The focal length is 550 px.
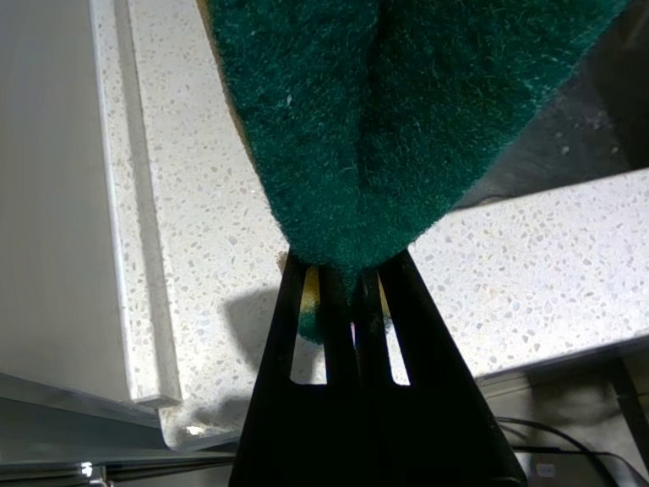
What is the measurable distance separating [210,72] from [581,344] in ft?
0.970

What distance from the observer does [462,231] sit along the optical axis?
13.76 inches

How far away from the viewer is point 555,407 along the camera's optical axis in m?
1.000

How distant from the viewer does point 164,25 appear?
0.397 m

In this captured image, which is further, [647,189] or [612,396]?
[612,396]

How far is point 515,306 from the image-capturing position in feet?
1.083

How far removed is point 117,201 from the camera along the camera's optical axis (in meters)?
0.301

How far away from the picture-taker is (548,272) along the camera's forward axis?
0.340 meters

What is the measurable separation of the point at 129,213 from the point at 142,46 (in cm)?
15.7

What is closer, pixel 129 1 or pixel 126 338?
pixel 126 338

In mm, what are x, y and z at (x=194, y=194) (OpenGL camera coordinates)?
(-83, 31, -347)

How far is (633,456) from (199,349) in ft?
3.108

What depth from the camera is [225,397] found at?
30.5 centimetres

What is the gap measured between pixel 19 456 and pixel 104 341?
0.057 m

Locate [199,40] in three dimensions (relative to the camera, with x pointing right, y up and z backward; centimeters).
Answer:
(-9.1, 14.7, -39.2)

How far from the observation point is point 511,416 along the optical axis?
995 millimetres

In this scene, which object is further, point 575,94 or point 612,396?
point 612,396
